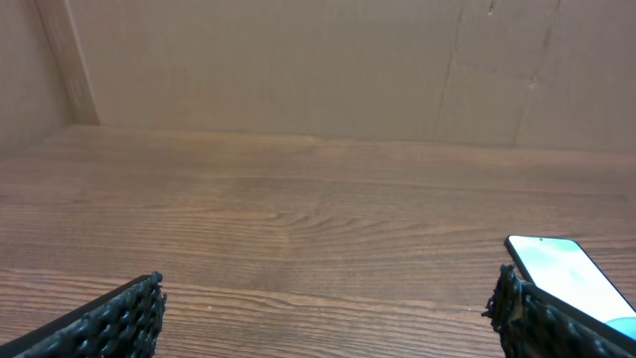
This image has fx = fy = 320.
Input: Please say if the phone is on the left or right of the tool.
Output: Right, no doubt.
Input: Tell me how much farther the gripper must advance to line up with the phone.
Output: 18.6 centimeters.
